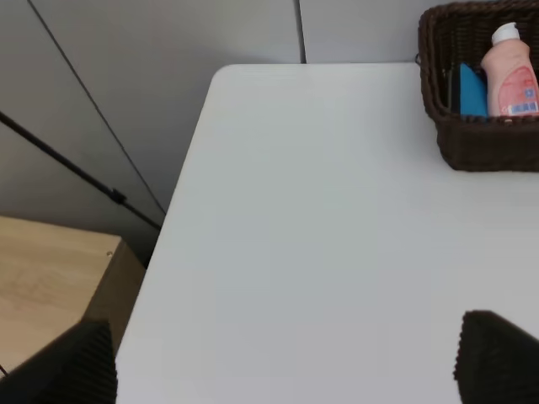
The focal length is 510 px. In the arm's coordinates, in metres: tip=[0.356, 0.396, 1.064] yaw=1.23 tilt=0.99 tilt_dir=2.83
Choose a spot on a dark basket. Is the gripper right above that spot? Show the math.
Dark basket: pixel (472, 156)
Going straight down, the gripper lands: below the image
Error right in the image ≈ 0.182 m
Error up in the image ≈ 0.282 m
Image right, in the arm's axes = (cos(yaw), sin(yaw)) = (cos(1.23), sin(1.23)) = (0.334, 0.942)
Image up, in the arm's axes = (-sin(yaw), cos(yaw)) = (-0.942, 0.334)
Move = error right × image right + error up × image up = 0.182 × (0.334, 0.942) + 0.282 × (-0.942, 0.334) = (-0.205, 0.266) m
New position = tip + move = (0.356, 0.396) + (-0.205, 0.266) = (0.151, 0.662) m
Length of the move = √((-0.205)² + 0.266²) = 0.336 m
Lined up (within 0.02 m)? 0.336 ≥ 0.02, so no
